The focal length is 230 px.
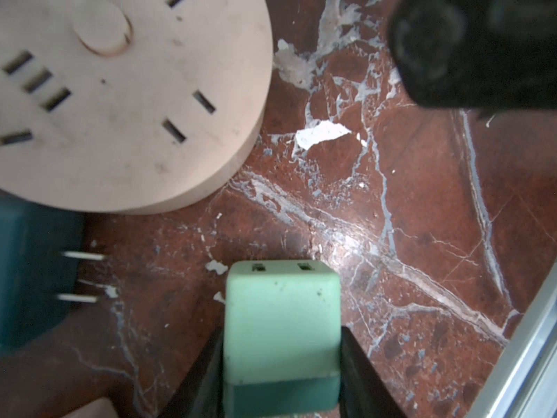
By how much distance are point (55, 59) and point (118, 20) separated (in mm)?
20

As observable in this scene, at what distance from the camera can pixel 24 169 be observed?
0.065 metres

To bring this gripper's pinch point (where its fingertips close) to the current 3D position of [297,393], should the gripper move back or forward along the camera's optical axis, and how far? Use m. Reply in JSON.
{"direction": "back", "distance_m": 0.018}

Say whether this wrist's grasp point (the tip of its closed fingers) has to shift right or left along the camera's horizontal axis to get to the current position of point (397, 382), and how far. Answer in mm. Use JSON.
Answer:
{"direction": "right", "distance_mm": 57}

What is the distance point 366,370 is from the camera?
0.070 meters

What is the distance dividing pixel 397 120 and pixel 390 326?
0.098 metres

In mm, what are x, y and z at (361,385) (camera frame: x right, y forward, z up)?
(24, 67, -47)

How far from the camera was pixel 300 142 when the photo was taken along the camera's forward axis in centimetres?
11.0

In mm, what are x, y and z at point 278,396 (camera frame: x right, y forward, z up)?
(0, 77, -58)

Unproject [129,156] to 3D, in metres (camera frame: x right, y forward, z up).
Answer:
(-0.044, 0.070, 0.014)

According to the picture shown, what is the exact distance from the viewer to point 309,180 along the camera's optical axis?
0.110m

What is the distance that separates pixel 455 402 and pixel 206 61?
18.6cm

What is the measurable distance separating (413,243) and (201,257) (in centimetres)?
10.4

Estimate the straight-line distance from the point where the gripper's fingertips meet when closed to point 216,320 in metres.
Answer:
0.030

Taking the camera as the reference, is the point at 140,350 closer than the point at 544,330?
Yes

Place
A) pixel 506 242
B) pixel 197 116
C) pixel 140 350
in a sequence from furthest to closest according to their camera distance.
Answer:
pixel 506 242 > pixel 140 350 > pixel 197 116

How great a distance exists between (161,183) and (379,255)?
10.0 cm

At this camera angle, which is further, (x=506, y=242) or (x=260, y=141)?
(x=506, y=242)

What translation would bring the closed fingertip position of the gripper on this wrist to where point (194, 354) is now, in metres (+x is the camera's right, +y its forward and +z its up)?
(-0.038, 0.004, -0.007)

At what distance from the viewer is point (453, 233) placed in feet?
0.404

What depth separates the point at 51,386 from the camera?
90 millimetres

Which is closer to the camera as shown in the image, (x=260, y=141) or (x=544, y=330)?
(x=260, y=141)

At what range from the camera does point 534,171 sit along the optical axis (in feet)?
0.441

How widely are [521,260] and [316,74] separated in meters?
0.151

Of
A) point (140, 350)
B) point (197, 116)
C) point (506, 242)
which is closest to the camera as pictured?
point (197, 116)

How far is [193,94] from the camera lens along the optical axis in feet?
0.243

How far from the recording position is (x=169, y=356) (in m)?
0.097
